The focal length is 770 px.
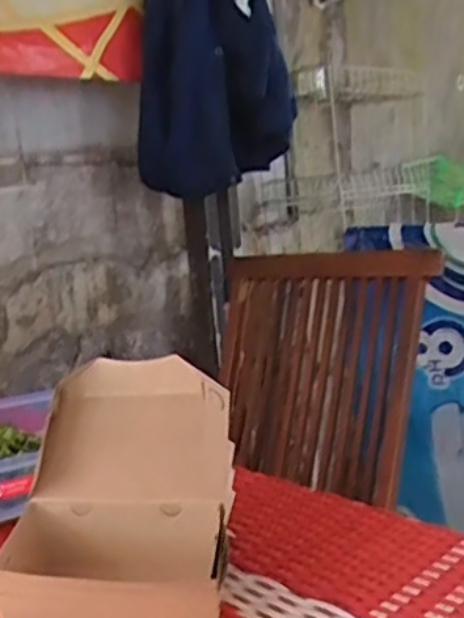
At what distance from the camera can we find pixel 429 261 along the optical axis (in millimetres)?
1307

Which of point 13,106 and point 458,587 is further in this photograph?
point 13,106

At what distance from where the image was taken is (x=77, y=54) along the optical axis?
1386mm

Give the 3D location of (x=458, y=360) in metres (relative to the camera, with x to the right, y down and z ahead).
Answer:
(0.499, 0.116, 1.724)

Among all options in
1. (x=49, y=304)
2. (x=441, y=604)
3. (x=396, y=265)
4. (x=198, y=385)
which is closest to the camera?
(x=441, y=604)

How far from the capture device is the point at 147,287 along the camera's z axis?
5.641 ft

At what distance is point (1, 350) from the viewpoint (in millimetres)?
1462

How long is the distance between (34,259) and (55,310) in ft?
0.353

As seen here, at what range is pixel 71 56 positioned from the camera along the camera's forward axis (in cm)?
137.9

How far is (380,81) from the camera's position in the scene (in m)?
1.767

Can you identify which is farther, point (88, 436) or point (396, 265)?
point (396, 265)

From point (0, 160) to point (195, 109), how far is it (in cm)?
37.5

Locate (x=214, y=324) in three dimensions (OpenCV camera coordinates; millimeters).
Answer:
(-38, 33, 1647)

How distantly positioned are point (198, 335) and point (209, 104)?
491 mm

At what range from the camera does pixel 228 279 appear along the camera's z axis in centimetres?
160.8

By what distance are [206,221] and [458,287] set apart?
1.849 feet

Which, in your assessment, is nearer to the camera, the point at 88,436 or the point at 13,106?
the point at 88,436

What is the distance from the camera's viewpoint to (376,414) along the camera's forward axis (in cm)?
139.3

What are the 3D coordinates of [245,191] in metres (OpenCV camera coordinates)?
(0.032, -0.282, 1.889)

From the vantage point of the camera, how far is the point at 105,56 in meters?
1.444

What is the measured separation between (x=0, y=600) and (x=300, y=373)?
1044mm

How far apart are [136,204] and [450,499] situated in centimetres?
104.8

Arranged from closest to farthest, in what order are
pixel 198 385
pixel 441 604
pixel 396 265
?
pixel 441 604
pixel 198 385
pixel 396 265
